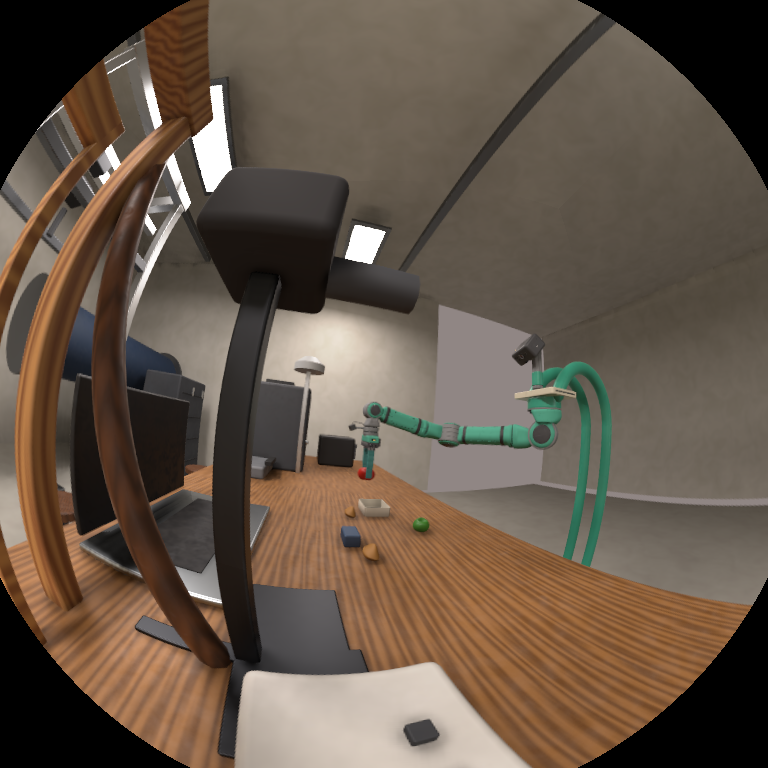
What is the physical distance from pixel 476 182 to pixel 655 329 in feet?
16.225

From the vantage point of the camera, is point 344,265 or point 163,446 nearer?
point 344,265

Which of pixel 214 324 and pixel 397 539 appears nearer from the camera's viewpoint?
pixel 397 539

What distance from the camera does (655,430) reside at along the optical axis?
10.386 feet

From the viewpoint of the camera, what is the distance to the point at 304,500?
4.122ft

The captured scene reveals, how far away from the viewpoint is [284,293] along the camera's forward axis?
0.369 metres

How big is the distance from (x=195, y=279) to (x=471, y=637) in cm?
664.6

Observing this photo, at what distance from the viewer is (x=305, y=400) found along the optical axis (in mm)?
2053

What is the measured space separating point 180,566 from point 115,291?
0.594m

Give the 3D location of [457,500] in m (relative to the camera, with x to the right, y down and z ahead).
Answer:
(1.371, 2.173, 4.374)

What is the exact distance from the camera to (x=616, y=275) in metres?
3.343

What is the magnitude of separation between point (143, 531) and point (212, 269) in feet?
20.545

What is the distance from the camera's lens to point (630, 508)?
2.598m

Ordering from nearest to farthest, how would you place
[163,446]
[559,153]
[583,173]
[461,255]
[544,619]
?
[544,619] < [163,446] < [559,153] < [583,173] < [461,255]

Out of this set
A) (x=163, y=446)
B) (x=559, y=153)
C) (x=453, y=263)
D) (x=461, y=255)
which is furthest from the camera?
(x=453, y=263)

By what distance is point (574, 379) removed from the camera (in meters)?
1.089

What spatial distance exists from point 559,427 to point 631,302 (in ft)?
12.615

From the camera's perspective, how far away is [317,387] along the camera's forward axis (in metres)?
4.897

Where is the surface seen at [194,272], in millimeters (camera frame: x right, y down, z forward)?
(-4308, -2535, 4410)

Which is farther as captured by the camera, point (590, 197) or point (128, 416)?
point (590, 197)

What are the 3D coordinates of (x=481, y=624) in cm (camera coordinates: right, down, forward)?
(21.3, 52.5, 36.3)

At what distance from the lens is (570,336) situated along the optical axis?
5847 millimetres

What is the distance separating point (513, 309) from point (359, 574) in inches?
257.15
